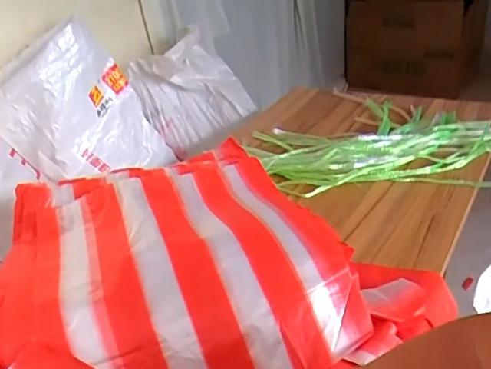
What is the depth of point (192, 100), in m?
1.044
